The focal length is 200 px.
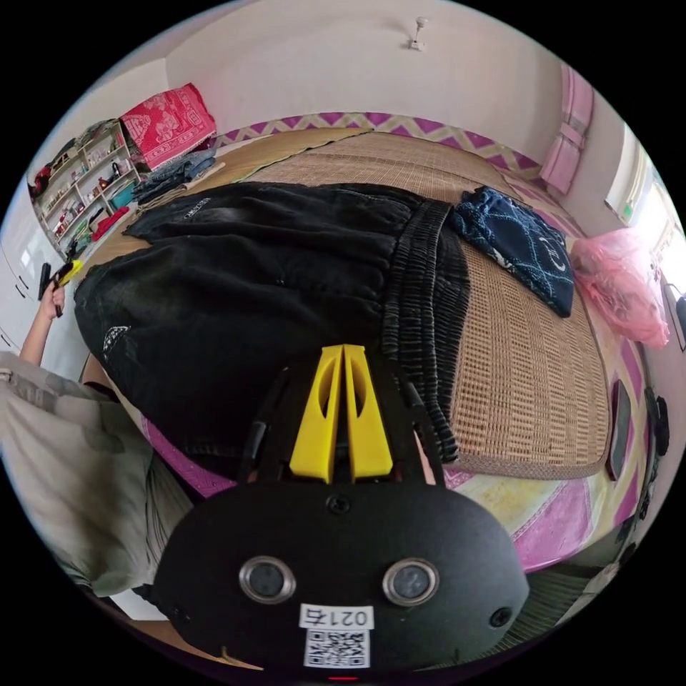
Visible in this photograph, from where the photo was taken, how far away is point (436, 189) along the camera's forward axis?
18.68 inches

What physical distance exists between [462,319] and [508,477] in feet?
0.687

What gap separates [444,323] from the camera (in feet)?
0.789

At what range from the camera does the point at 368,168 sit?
1.798ft

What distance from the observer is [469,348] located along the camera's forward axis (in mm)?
241

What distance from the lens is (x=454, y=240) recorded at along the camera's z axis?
0.321 m

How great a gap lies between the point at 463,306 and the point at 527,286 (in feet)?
0.672

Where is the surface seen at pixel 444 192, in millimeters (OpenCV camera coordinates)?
(294, -485, 467)

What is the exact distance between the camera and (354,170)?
534 millimetres

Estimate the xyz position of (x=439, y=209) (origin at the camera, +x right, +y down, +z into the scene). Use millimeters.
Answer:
(190, -296, 338)

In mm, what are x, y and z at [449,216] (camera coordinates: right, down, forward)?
(213, -286, 341)

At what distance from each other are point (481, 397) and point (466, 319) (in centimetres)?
11.2

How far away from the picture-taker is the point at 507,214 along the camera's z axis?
0.334m

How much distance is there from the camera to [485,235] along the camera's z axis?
0.318 metres

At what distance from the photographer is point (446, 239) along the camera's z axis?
316 millimetres
